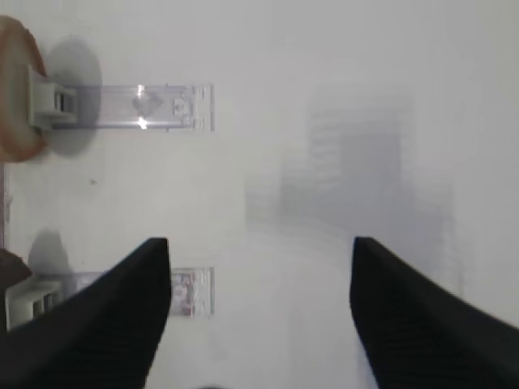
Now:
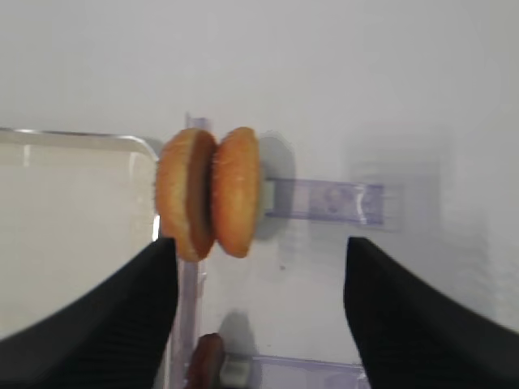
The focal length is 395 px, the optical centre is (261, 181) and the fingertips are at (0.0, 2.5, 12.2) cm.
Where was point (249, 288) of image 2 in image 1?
[59, 206]
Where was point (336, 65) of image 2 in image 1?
out of view
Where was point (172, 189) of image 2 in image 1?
out of view
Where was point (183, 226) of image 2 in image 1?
out of view
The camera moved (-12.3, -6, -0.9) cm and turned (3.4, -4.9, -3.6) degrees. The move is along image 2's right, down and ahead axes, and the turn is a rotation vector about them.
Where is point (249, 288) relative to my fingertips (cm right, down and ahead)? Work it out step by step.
In image 1: (59, 206)
Lens distortion: small
With the camera's turn undone = (59, 206) rotated by (-3.4, 4.9, 3.6) degrees = (97, 217)
Parallax in x = 97 - 249 = -152 px
Pixels from centre = 97 - 261 = -164 px
Depth = (focal length · move right - pixels from centre · move ahead) / parallax = (395 · (-12.3) - (-164) · (-0.9)) / (-152) = (-4858.5 - 147.6) / (-152) = -5006.1 / (-152) = 32.9 cm
Right of the camera = (x - centre x) · depth / focal length = (249 - 261) · 32.9 / 395 = -1.0 cm
Down from the camera = (y - centre y) · depth / focal length = (288 - 181) · 32.9 / 395 = 8.9 cm
From the fingertips = (right, down, depth) - fingertips = (-1.0, 8.9, 32.9) - (0.0, 2.5, 12.2) = (-1.0, 6.4, 20.7) cm
Would the fingertips close on that exact spot? no
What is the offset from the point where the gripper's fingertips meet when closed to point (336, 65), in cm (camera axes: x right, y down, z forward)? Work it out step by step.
In image 1: out of view, so can't triangulate
Depth by eye ≈ 33.6 cm
Right of the camera = (x - centre x) · depth / focal length = (336 - 261) · 33.6 / 395 = 6.4 cm
Down from the camera = (y - centre y) · depth / focal length = (65 - 181) · 33.6 / 395 = -9.9 cm
From the fingertips = (right, down, depth) - fingertips = (6.4, -9.9, 33.6) - (0.0, 2.5, 12.2) = (6.4, -12.4, 21.4) cm
Would the fingertips close on that exact spot? no
